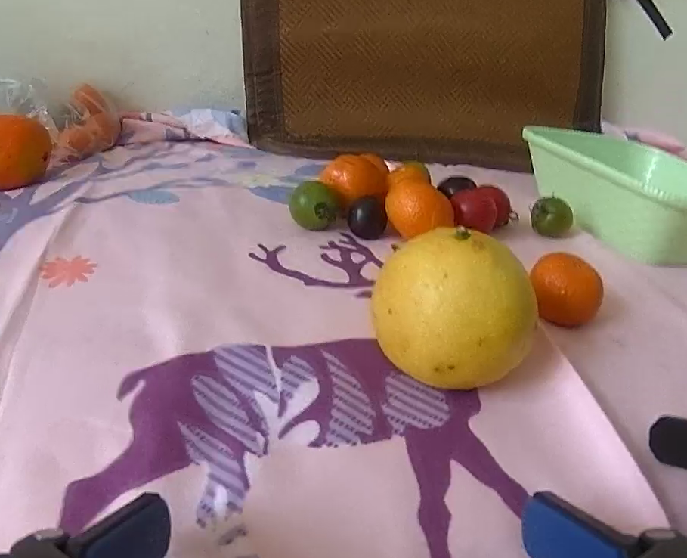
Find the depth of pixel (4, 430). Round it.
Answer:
17 centimeters
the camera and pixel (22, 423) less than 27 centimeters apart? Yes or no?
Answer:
Yes
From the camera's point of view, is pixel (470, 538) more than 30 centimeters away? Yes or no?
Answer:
No
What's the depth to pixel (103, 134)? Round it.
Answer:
51 centimeters
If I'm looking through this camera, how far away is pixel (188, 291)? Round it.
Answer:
26 centimeters
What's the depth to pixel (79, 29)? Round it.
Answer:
50 centimeters
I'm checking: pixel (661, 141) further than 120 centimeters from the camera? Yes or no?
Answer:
No
